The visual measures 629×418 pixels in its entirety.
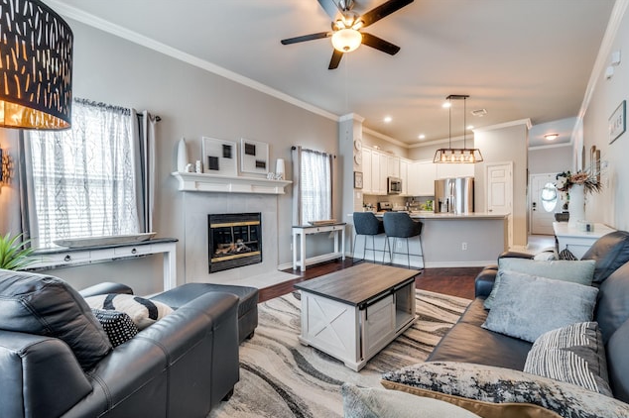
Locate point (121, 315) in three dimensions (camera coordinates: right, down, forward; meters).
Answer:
(-0.76, 0.42, 1.09)

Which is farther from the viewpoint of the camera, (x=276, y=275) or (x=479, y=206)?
(x=479, y=206)

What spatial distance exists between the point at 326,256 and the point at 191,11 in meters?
4.18

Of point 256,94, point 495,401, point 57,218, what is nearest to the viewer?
point 495,401

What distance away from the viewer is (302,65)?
3680 mm

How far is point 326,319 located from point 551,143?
958 cm

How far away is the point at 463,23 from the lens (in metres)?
2.82

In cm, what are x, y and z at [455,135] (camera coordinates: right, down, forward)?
(365, -191, 714)

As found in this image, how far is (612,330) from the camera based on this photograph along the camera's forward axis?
1131 mm

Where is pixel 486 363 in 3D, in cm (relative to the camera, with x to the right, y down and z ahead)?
(75, 67, 120)

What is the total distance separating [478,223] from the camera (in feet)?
15.8

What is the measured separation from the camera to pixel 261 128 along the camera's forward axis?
14.1 ft

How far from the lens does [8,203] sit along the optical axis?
2.22m

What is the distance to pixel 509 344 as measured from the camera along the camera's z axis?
4.48ft

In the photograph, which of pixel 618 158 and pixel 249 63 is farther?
pixel 249 63

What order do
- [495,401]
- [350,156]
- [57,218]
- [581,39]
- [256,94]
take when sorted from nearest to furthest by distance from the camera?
[495,401]
[57,218]
[581,39]
[256,94]
[350,156]

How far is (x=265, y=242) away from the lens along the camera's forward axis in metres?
4.33

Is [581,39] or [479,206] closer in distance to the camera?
[581,39]

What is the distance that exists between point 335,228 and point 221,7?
3.73m

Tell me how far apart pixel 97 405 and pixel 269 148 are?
3.95 m

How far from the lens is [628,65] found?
2.32 m

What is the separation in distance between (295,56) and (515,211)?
5671mm

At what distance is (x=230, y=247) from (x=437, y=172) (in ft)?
19.4
